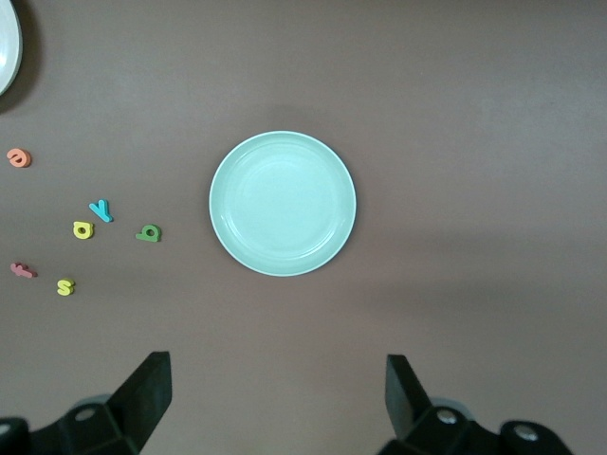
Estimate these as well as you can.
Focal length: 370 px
### I'm about to grab the green plate. How wide is it? Roughly is fine.
20 cm

